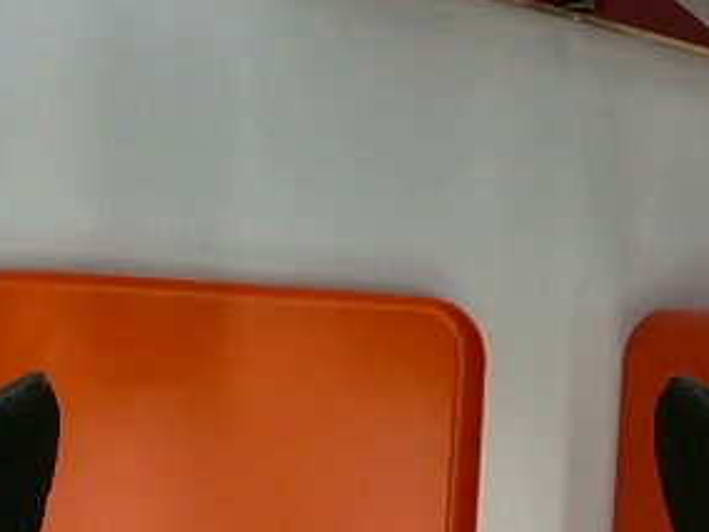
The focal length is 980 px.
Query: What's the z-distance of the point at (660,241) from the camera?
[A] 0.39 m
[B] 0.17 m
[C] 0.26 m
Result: A
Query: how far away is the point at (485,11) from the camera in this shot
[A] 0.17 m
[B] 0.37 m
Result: B
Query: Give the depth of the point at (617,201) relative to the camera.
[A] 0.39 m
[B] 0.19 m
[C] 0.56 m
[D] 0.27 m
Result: A
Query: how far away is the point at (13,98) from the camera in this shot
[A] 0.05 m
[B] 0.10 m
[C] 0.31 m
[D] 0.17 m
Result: C
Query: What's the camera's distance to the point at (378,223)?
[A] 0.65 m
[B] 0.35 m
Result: B
